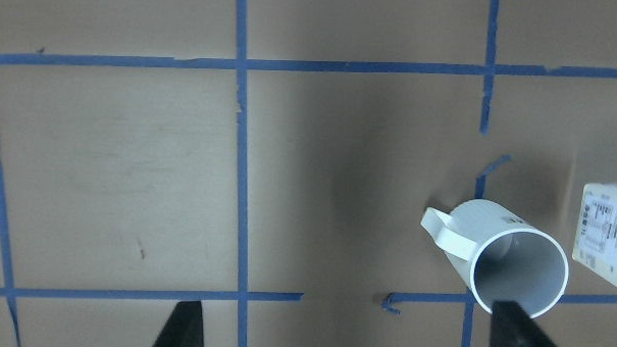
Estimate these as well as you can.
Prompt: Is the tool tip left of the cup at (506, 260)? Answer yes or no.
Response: Yes

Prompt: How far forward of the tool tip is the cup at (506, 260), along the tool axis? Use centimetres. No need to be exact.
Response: 31 centimetres

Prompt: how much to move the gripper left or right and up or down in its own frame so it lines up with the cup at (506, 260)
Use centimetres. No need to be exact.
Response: Right by 19 centimetres and down by 10 centimetres

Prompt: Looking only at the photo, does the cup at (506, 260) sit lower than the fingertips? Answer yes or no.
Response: No

